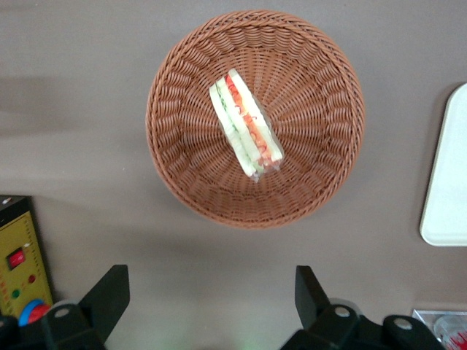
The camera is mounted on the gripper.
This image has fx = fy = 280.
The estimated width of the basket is 29 centimeters.
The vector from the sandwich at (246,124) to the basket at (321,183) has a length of 16 centimeters.
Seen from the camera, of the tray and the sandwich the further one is the tray.
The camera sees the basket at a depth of 42 centimeters.
